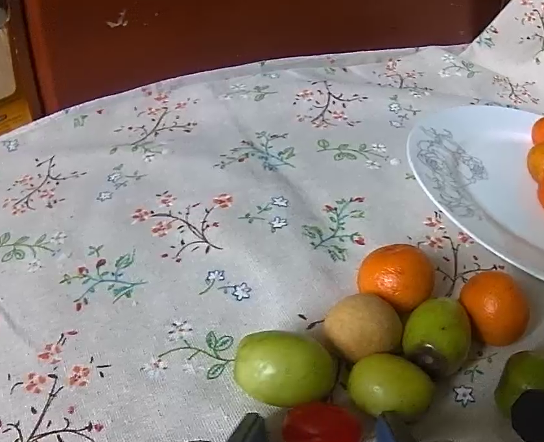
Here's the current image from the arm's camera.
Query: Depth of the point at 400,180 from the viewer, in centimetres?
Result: Roughly 28.3 cm
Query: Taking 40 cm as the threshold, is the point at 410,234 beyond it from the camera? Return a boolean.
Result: False
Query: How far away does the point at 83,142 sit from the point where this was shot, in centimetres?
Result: Roughly 31.2 cm
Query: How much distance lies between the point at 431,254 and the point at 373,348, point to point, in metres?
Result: Roughly 0.085 m
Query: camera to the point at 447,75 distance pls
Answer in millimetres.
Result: Roughly 407 mm
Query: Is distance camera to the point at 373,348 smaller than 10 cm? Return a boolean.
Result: False
